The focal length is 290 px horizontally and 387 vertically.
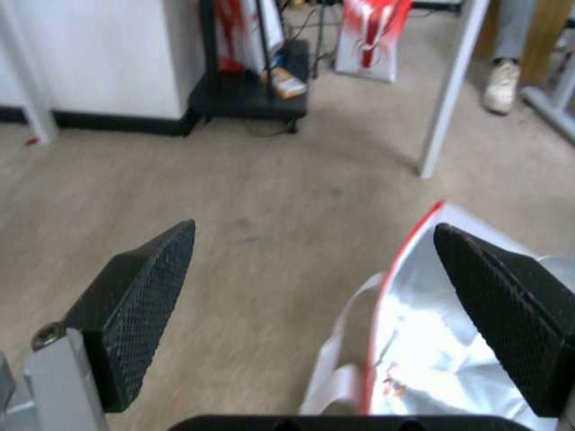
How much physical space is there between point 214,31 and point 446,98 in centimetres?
69.9

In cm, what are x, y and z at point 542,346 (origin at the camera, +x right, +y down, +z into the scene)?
(6.3, 2.4, 7.1)

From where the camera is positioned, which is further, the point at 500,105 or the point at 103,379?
the point at 500,105

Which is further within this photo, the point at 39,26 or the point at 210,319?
the point at 39,26

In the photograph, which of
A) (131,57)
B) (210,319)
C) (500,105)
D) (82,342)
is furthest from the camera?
(500,105)

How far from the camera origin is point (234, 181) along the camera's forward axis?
2.709 ft

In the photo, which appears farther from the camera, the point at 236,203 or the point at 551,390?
the point at 236,203

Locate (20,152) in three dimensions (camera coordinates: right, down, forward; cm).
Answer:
(-80.8, -14.5, 86.8)

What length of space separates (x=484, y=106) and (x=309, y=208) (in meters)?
0.99

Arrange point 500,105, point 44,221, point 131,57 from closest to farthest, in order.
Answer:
point 44,221
point 131,57
point 500,105

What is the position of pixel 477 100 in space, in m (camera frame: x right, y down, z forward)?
(0.843, -0.388, 1.280)

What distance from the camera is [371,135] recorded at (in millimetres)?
1031

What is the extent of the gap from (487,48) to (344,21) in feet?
3.36

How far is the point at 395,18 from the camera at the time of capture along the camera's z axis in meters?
1.23

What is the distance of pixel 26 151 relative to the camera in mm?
874

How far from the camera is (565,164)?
3.166ft

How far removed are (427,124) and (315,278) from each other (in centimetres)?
77.6

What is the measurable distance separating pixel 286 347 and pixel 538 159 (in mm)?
1032

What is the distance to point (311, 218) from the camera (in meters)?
0.74

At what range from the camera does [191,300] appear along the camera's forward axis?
1.886 feet

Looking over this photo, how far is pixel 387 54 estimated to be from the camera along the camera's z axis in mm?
1294

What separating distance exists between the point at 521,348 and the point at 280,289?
1.758ft

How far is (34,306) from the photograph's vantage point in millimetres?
550
